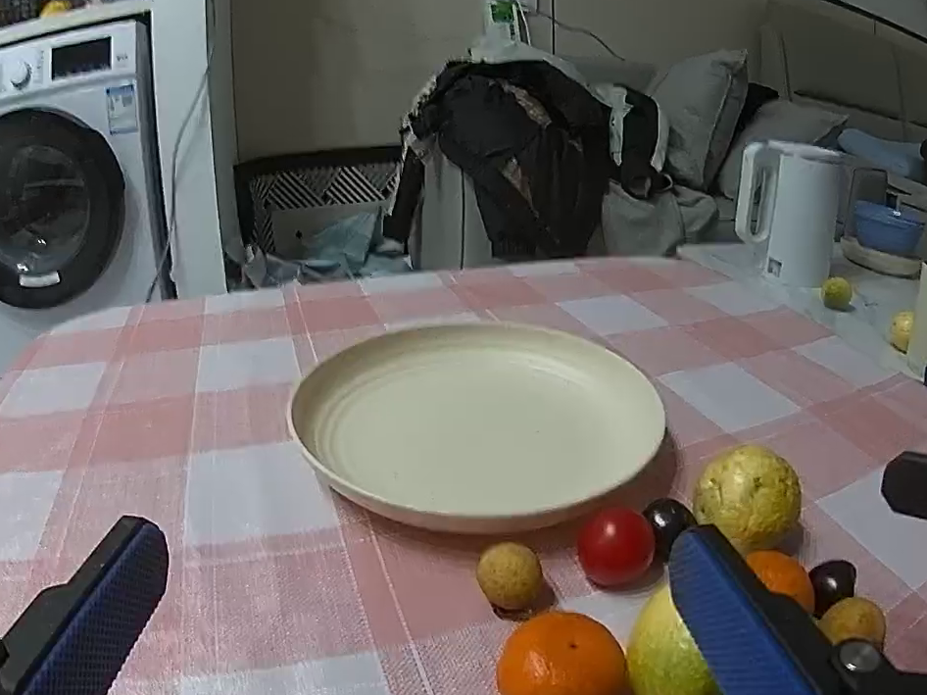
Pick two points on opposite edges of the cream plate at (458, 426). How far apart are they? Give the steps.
Real span ≈ 23.5 cm
Edge pixels: (291, 428), (664, 428)
Apparent span = 664 - 291 = 373 px
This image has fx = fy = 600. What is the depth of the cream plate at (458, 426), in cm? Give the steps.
Distance = focal length · real span / apparent span = 600 · 23.5 / 373 = 37.8 cm
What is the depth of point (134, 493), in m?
0.342
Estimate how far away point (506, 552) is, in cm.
26.3
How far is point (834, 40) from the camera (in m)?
2.102
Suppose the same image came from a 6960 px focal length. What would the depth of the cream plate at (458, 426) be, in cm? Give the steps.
Distance = focal length · real span / apparent span = 6960 · 23.5 / 373 = 438.5 cm
